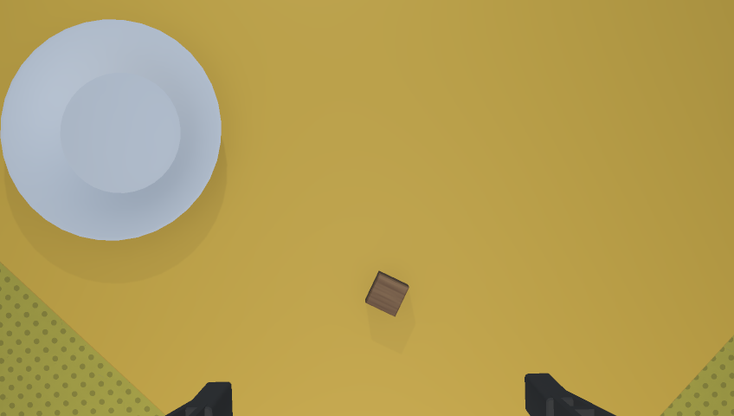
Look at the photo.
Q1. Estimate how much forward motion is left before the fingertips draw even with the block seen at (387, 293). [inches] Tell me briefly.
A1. About 8 inches along the axis.

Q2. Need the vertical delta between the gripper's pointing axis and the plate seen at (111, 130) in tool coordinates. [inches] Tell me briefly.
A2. Should be 5 inches up.

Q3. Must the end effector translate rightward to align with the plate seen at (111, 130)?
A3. No.

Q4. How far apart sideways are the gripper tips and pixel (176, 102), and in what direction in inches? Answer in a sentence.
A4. It's 6 inches to the left.

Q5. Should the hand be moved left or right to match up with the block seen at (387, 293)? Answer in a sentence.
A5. For the block seen at (387, 293), it's right.

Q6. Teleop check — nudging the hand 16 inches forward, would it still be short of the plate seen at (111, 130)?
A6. No.

